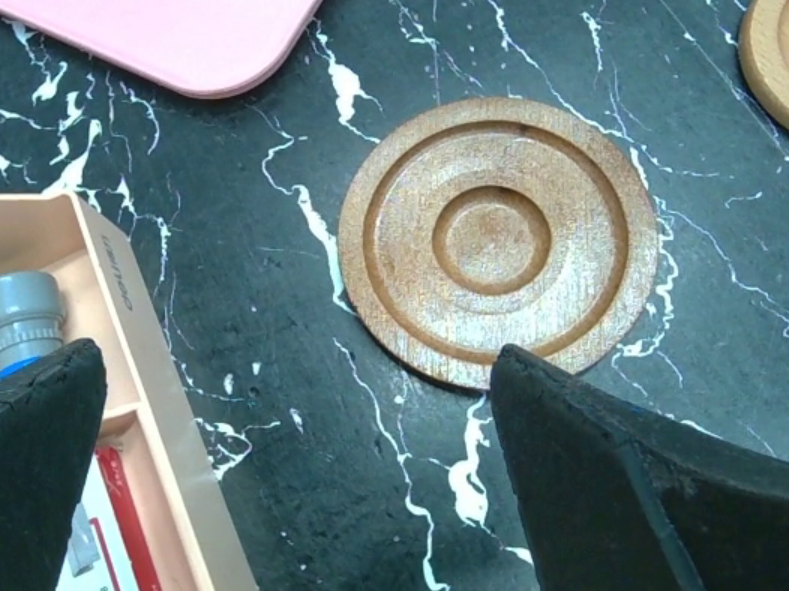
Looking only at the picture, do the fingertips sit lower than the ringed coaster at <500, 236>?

yes

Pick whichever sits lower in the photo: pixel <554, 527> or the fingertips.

pixel <554, 527>

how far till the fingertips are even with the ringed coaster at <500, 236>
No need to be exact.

8 centimeters

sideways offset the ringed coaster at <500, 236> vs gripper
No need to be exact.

7 centimeters to the right

